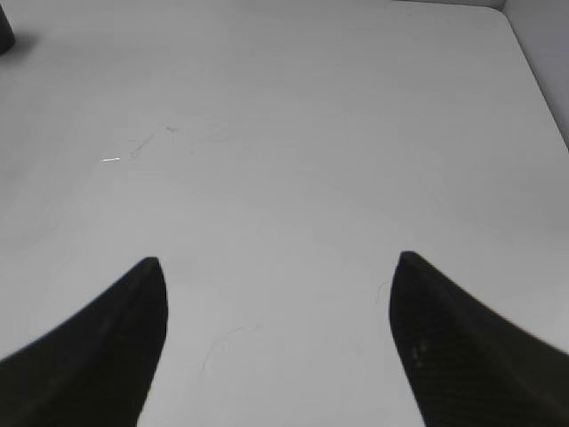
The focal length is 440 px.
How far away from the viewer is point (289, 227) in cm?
37.3

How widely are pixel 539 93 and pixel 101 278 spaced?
19.29 inches

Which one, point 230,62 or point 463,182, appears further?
point 230,62

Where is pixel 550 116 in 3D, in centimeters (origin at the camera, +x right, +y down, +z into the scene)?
(28.4, -8.6, 47.3)

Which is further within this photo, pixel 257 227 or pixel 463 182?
pixel 463 182

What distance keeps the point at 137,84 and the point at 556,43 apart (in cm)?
46.5

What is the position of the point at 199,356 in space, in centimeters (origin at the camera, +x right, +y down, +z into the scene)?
(-6.0, 11.0, 30.4)

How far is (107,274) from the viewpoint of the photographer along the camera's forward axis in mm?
340

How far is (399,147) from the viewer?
1.434 ft

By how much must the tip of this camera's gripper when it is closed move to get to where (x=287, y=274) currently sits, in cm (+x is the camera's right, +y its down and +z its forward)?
(0.2, 3.6, 22.4)

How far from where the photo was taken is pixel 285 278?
343 mm

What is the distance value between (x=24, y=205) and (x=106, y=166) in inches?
2.89

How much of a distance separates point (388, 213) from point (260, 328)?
5.95 inches

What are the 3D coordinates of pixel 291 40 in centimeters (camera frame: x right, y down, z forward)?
(0.6, -19.5, 54.4)

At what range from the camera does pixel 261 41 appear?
1.773 ft

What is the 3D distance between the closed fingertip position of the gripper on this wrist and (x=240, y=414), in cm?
20.0

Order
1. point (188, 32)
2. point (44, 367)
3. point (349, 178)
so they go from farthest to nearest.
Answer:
point (188, 32) > point (349, 178) > point (44, 367)

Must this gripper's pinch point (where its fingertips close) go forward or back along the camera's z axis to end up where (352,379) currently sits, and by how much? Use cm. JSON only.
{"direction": "forward", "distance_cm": 17.8}

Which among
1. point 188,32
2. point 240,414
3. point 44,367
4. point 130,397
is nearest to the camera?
point 44,367

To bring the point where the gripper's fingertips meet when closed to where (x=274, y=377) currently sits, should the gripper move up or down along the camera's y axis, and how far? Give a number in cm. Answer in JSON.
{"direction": "down", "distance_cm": 9.7}

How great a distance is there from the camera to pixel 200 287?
1.100 feet

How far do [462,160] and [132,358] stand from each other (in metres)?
0.399

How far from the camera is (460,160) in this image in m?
0.429

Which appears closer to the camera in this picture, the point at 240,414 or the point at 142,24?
the point at 240,414

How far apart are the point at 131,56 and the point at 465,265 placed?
42.2 centimetres

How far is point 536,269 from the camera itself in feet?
1.173

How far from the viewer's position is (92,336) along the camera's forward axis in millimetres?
80
